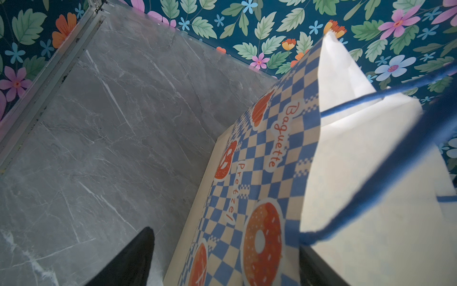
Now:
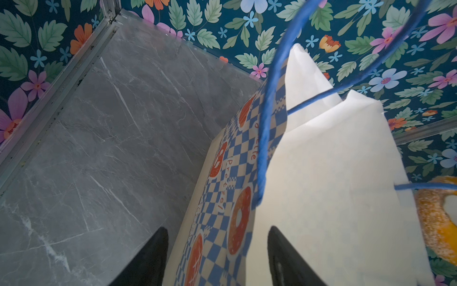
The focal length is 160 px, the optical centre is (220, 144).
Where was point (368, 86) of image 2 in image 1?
[374, 75]
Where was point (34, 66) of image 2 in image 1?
[11, 62]
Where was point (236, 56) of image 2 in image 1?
[234, 46]
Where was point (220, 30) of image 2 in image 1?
[216, 18]
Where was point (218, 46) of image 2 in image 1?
[214, 36]
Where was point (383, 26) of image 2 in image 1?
[394, 8]
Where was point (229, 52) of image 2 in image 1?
[227, 42]
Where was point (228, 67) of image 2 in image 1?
[226, 58]
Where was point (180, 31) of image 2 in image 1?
[173, 19]
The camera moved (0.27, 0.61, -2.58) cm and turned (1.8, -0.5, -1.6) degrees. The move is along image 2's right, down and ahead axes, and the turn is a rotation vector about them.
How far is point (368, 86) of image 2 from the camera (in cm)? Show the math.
Same point in image 1: (374, 75)
Lens distortion: small
With the camera's turn undone = (374, 75) rotated by (-1.8, 0.5, 1.6) degrees = (377, 85)
Shift in x = 377 - 368 = 9 px, too small to triangulate
Depth ≈ 53.8 cm
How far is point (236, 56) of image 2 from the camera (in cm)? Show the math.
Same point in image 1: (234, 46)
Lens distortion: small, but non-square pixels can throw off triangulation
Depth ≈ 52.5 cm
